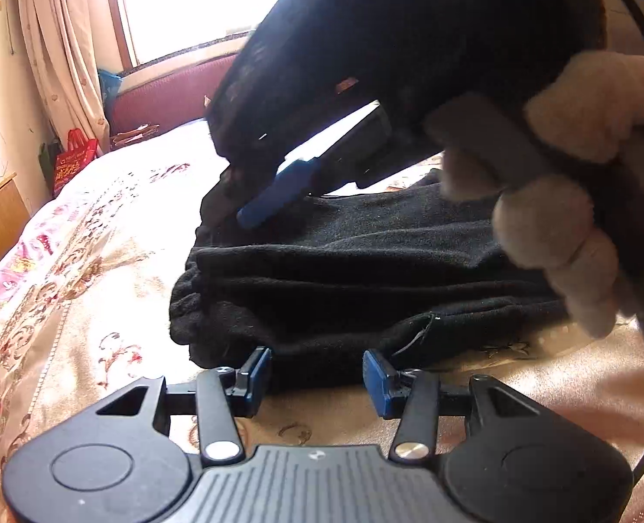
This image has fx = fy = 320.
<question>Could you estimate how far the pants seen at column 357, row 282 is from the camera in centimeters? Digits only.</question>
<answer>17.5</answer>
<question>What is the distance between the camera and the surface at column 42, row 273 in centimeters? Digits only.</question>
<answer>38.1</answer>
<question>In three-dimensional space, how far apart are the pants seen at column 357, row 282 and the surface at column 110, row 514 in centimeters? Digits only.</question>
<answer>15.6</answer>
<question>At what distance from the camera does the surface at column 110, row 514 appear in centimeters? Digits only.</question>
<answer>3.3</answer>
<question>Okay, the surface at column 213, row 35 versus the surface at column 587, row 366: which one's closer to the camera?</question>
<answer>surface at column 587, row 366</answer>
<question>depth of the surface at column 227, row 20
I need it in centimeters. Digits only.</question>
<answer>162.9</answer>
